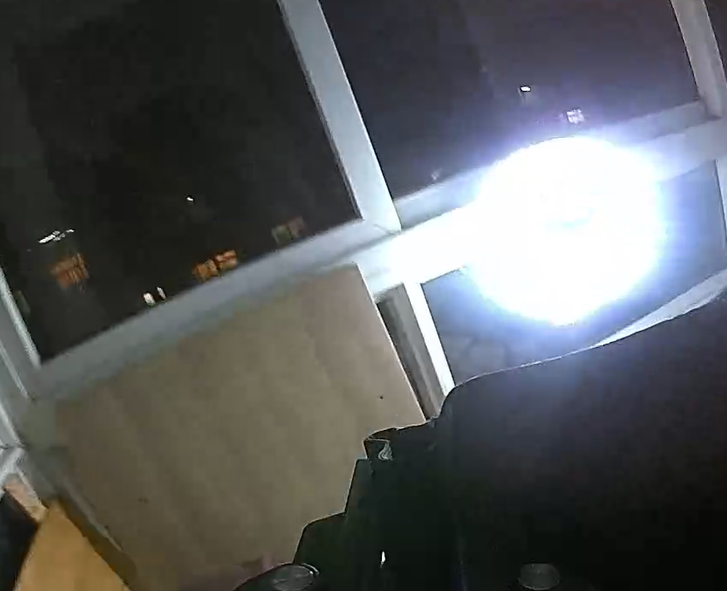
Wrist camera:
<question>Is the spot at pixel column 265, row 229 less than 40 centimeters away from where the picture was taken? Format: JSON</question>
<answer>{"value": false}</answer>
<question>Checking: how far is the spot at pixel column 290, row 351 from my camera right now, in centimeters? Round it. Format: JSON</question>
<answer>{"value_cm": 82}</answer>
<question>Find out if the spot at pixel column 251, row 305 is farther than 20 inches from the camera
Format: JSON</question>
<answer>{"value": true}</answer>
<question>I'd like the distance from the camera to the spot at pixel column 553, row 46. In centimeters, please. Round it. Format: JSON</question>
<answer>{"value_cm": 95}</answer>
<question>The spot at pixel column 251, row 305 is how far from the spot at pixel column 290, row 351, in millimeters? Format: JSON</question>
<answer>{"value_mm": 97}</answer>
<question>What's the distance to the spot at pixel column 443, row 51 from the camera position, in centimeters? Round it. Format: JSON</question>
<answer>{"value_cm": 91}</answer>
